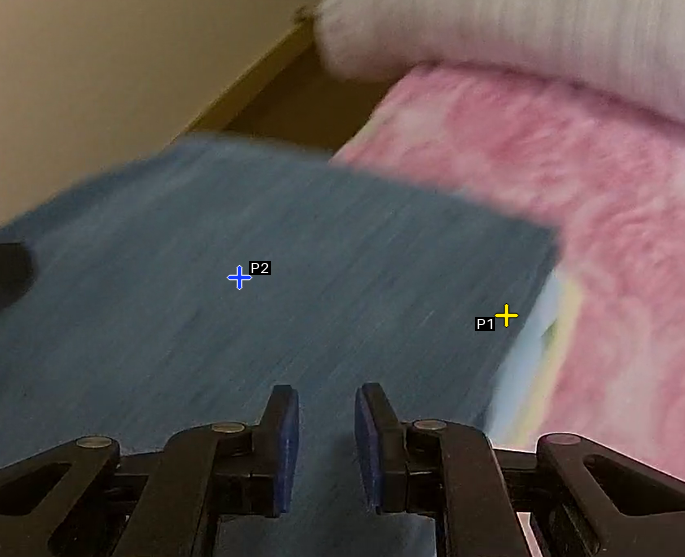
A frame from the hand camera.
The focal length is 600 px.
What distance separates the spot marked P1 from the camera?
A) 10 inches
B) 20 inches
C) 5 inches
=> A)
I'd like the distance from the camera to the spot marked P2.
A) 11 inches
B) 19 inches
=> A)
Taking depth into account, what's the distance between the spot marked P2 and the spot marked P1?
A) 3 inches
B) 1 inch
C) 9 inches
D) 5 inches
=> D)
